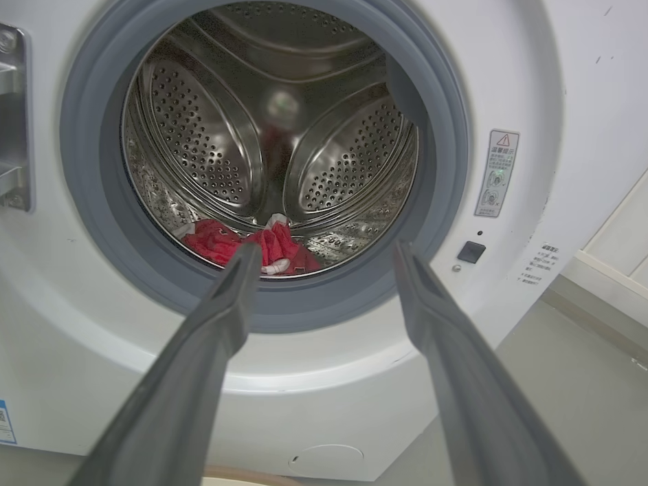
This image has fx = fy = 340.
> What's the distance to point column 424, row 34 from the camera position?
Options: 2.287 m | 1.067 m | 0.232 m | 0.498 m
0.232 m
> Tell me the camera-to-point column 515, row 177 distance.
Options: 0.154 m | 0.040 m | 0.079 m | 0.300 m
0.300 m
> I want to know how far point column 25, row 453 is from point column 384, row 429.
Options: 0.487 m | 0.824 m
0.487 m
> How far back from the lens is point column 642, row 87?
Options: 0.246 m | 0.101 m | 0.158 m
0.246 m
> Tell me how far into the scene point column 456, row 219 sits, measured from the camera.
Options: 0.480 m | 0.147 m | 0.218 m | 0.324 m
0.324 m
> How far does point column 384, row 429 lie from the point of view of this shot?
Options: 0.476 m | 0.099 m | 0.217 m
0.476 m
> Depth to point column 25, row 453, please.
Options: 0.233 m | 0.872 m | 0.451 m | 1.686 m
0.451 m
